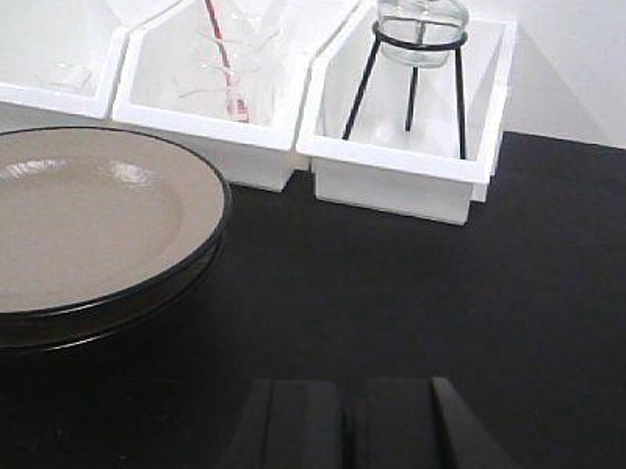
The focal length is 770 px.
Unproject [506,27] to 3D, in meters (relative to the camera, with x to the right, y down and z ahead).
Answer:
(0.184, -0.198, 0.735)

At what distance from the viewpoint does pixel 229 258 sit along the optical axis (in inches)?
22.85

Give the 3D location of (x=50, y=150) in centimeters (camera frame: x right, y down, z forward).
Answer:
(-18.7, -6.0, 57.1)

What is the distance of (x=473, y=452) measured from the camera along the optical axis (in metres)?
0.093

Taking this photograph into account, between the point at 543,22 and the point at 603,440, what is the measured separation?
443 mm

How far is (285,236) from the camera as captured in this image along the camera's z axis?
610 millimetres

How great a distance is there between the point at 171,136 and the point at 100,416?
275mm

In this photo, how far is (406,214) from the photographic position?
64.4 cm

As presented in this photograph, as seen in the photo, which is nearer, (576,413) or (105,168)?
(576,413)

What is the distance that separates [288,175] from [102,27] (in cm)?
31.5

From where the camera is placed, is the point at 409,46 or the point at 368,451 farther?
the point at 409,46

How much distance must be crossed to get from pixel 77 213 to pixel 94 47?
1.216 ft

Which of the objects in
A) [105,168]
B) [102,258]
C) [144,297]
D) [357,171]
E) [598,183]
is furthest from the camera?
[598,183]

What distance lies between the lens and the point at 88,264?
486mm

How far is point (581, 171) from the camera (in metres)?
0.730

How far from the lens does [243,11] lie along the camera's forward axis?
80.3 cm

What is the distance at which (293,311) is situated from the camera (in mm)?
530

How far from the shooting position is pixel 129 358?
0.485 meters

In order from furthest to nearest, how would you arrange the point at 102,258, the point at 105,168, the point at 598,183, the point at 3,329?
1. the point at 598,183
2. the point at 105,168
3. the point at 102,258
4. the point at 3,329

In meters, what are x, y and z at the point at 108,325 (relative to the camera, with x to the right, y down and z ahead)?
(-0.111, 0.050, 0.431)

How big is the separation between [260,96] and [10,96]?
223 mm

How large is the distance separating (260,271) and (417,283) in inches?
4.50

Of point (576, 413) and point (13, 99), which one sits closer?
point (576, 413)
